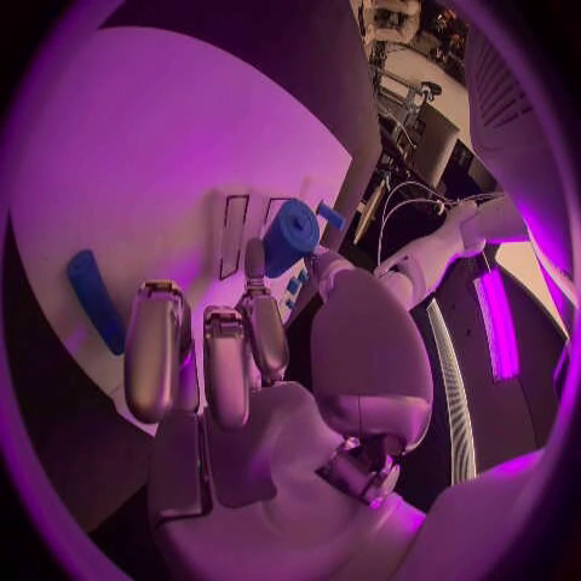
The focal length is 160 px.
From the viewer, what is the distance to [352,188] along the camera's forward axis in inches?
14.85

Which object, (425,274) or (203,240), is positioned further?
(425,274)

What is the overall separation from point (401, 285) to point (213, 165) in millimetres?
358

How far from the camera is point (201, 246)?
0.341ft

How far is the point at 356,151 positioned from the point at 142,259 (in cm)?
36.4

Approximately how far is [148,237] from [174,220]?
1.7 centimetres

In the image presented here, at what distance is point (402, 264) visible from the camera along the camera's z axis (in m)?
0.314

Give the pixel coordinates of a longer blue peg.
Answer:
(96,299)

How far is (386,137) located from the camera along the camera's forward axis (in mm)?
456

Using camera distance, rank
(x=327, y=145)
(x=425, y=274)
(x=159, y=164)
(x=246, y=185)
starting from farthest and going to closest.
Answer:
1. (x=425, y=274)
2. (x=327, y=145)
3. (x=246, y=185)
4. (x=159, y=164)

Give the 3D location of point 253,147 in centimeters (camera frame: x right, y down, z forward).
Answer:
(-2.4, -8.0, 9.6)

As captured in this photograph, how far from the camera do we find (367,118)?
22.7cm

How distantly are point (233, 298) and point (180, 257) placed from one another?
82mm

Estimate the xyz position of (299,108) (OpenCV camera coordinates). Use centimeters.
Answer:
(1.0, -12.3, 10.6)

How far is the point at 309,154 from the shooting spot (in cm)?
15.1

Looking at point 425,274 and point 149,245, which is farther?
point 425,274

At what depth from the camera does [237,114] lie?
74mm

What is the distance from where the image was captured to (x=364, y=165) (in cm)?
37.0
